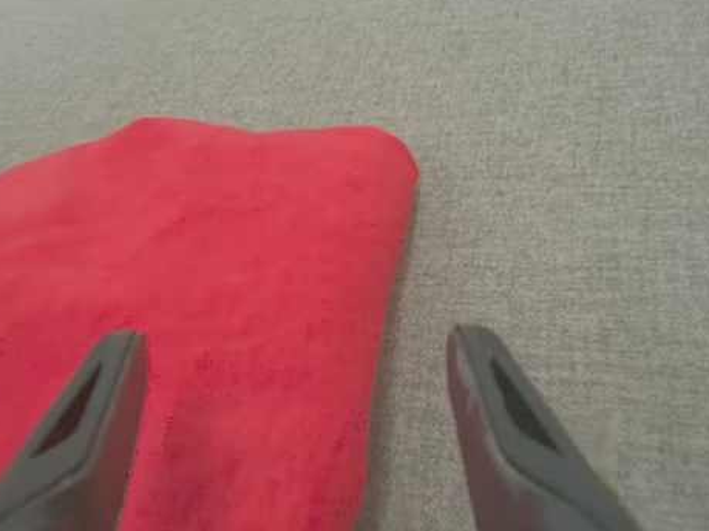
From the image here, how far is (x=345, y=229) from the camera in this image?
0.515 feet

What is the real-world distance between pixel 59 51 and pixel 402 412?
0.780ft

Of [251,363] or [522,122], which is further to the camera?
[522,122]

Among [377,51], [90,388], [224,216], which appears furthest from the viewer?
[377,51]

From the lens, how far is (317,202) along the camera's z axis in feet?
0.530

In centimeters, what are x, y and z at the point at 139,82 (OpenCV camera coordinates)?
(-7.3, -6.3, 26.3)

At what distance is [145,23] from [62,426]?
25.1 centimetres

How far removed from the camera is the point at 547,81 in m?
0.199

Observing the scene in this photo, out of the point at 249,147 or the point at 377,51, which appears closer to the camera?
the point at 249,147

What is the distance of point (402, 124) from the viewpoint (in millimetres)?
202

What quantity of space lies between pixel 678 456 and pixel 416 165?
8.8 centimetres

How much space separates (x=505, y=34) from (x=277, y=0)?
103mm

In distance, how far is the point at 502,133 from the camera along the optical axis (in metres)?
0.187

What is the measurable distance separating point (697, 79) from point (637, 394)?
0.299 feet

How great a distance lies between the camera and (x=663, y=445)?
0.122m

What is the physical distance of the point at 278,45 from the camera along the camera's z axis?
258 mm

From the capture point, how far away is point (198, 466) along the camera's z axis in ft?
0.407

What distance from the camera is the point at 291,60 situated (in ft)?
0.808

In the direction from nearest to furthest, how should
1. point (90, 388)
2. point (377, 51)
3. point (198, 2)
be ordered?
point (90, 388) < point (377, 51) < point (198, 2)

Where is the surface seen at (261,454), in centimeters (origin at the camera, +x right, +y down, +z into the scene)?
(-1.6, 3.2, 12.5)

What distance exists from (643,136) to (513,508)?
0.117 m

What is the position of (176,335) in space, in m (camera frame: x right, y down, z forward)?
(-0.033, 0.013, 0.140)
